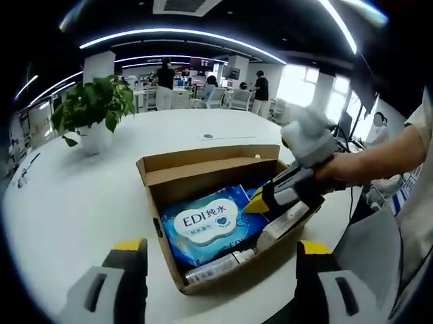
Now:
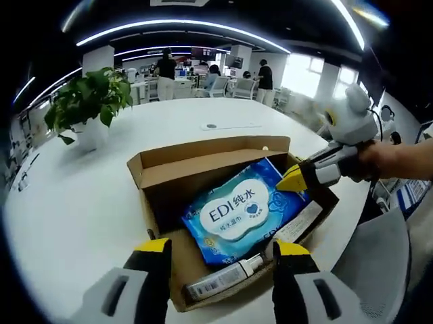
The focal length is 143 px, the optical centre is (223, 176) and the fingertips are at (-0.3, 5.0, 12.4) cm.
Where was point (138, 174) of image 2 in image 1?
[143, 175]
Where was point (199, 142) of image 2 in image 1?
[197, 150]
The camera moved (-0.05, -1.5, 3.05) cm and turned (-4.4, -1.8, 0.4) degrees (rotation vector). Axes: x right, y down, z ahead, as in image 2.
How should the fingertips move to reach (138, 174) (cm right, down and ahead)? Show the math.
In image 1: (143, 175)
Lens distortion: significant, but it mostly cancels in the depth
Corrected for the turn = (143, 175) rotated by (4.4, 1.8, -0.4) degrees = (149, 165)
Shift in x = 149 - 138 = 11 px
Pixels from centre = 149 - 223 = -74 px
Depth = (focal length · move right - pixels from centre · move ahead) / shift = (143 · (-0.05) - (-74) · 3.05) / 11 = (-7.15 - (-225.7)) / 11 = 218.55 / 11 = 19.9 cm
Right of the camera ≈ -13.5 cm
Down from the camera ≈ -0.3 cm
Offset = (right, down, depth) - fingertips = (-13.5, -0.3, 19.9) - (-0.3, 5.0, 12.4) = (-13.2, -5.3, 7.5) cm
Between the fingers? no
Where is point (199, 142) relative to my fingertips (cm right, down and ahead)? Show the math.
In image 1: (197, 150)
Lens distortion: small
Corrected for the turn = (197, 150) rotated by (4.4, 1.8, -0.4) degrees = (201, 139)
Shift in y = 139 - 142 = -3 px, too small to triangulate
Estimated depth ≈ 34.1 cm
Right of the camera ≈ -5.9 cm
Down from the camera ≈ -8.4 cm
Offset = (right, down, depth) - fingertips = (-5.9, -8.4, 34.1) - (-0.3, 5.0, 12.4) = (-5.6, -13.4, 21.7) cm
Between the fingers? no
